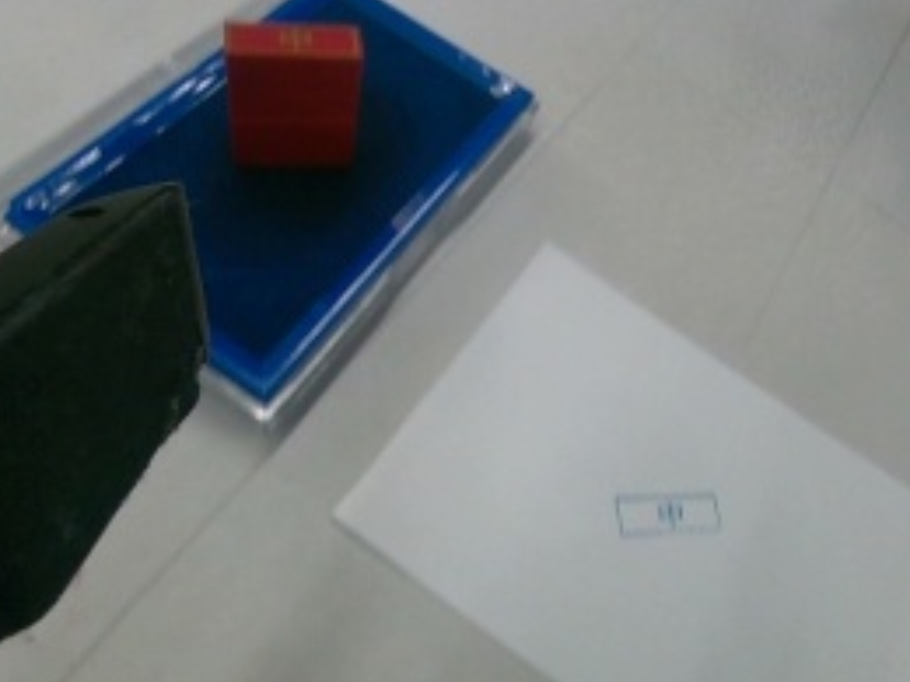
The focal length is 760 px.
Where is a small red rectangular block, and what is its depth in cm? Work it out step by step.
Pixel: (295, 92)
Opposite edges: (229, 94), (358, 94)
Size in the image = 358 − 229 = 129 px
Actual size ≈ 3.1 cm
Distance = focal length × actual size / size in the image = 760 × 3.1 / 129 = 18.3 cm
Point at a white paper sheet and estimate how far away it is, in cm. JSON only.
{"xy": [656, 536], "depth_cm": 20.2}
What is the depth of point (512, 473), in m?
0.20
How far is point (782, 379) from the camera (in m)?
0.24
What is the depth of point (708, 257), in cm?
25.6
